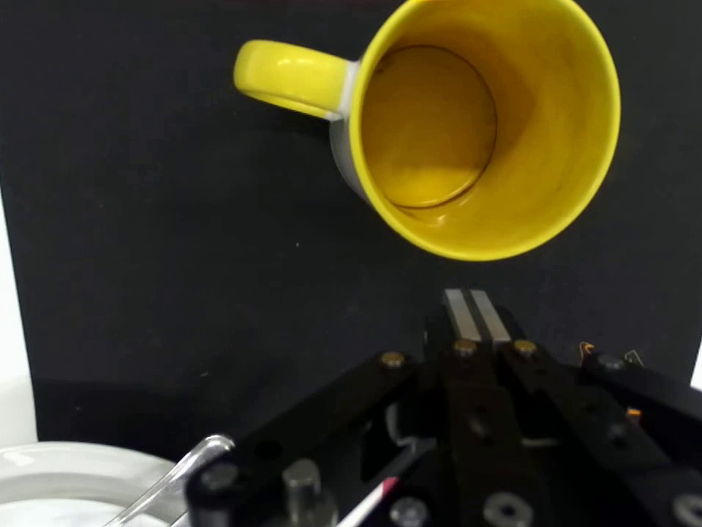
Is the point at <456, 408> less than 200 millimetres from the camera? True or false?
True.
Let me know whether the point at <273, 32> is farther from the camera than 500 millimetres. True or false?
False.
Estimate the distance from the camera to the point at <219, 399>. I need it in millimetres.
268
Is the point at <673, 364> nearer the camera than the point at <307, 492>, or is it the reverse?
point at <307, 492>
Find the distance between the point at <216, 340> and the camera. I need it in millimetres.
258
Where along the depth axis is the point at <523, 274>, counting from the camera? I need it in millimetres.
266
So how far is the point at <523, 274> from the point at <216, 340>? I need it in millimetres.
165
